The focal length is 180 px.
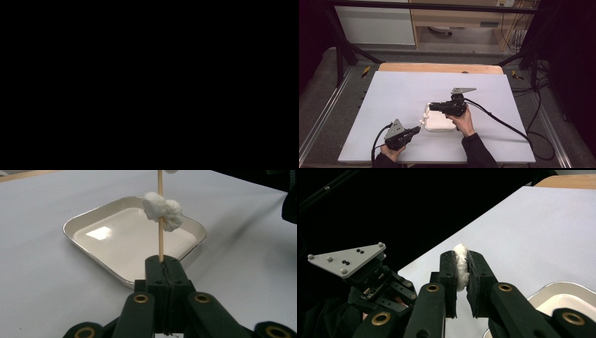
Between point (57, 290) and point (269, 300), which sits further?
point (269, 300)

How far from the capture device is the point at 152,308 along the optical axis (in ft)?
0.21

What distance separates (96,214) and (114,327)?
0.728 feet

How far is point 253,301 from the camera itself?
0.19 meters

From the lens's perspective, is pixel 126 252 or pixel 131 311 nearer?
pixel 131 311

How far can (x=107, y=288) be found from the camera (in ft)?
0.59

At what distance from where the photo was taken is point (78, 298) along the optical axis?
16.7 centimetres

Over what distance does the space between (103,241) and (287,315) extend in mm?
218

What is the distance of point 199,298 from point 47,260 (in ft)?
0.61

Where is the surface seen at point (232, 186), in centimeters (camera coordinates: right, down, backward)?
(20.4, -16.3, -44.6)

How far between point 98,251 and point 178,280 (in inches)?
6.11

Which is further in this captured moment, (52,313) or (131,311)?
(52,313)

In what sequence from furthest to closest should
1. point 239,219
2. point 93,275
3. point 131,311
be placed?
point 239,219 > point 93,275 > point 131,311

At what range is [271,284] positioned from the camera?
0.21m

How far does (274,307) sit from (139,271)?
0.14 m

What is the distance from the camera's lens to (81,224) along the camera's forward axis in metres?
0.24

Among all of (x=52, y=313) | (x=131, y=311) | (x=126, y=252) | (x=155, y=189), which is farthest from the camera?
(x=155, y=189)

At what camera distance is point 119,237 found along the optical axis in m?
0.24

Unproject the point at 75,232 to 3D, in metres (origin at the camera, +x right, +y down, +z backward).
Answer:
(-0.099, -0.029, -0.237)

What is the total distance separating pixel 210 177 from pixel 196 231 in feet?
0.99

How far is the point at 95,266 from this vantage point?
20.0 cm

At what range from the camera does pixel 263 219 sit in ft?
1.08

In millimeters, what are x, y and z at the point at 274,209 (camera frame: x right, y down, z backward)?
(250, -87, -366)
